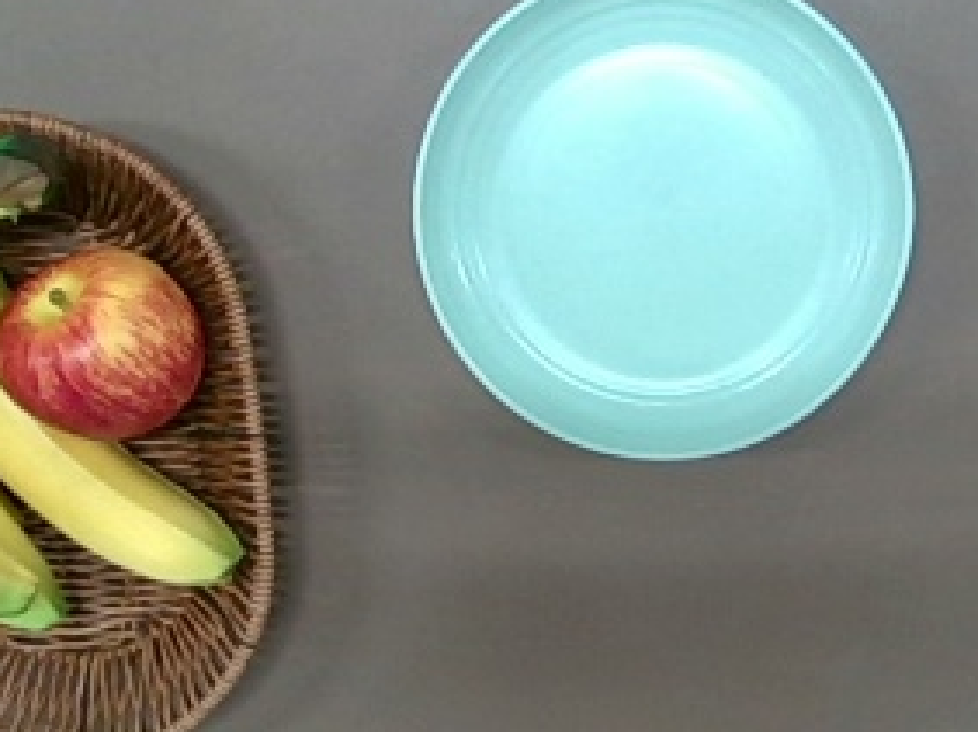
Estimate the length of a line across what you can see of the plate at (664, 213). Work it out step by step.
Actual size ≈ 19.9 cm
Opposite edges: (410, 209), (917, 209)
Size in the image = 917 - 410 = 507 px
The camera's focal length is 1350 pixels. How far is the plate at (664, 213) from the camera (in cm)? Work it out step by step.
Depth = focal length * actual size / size in the image = 1350 * 19.9 / 507 = 53.0 cm
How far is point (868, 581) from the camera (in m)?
0.57
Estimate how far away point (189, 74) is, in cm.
55.8
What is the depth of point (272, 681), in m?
0.59
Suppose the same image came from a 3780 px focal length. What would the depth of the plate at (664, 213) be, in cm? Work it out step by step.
Depth = focal length * actual size / size in the image = 3780 * 19.9 / 507 = 148.4 cm
